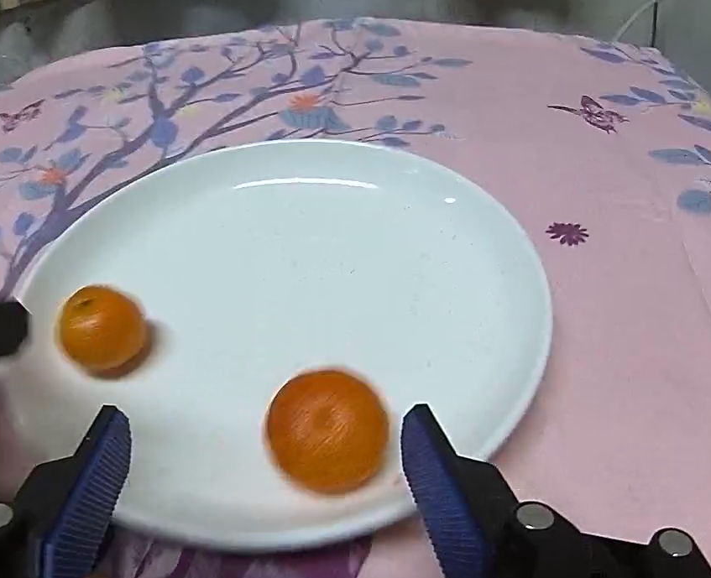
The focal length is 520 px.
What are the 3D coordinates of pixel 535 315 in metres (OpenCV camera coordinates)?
(0.077, 0.011, 0.211)

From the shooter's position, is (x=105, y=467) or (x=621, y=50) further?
(x=621, y=50)

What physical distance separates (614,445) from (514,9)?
0.981 meters

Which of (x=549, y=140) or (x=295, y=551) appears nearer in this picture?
(x=295, y=551)

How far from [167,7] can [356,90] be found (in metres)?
0.796

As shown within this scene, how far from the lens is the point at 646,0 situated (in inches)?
32.80

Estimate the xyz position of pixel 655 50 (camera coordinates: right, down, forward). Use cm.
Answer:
(39.2, -29.1, 52.4)

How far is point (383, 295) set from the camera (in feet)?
0.843

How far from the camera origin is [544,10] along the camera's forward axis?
0.901 meters

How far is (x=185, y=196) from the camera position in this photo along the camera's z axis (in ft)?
1.004

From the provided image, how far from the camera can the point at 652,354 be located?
0.718 feet

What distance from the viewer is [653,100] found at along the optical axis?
0.427 meters

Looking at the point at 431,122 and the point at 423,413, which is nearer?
the point at 423,413

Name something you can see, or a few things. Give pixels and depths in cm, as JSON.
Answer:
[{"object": "white plate", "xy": [307, 248], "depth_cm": 28.5}]

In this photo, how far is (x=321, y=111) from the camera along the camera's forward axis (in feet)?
1.353

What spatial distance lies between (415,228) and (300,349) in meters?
0.099

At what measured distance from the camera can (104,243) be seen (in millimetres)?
273

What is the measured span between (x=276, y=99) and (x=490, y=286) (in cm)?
28.7
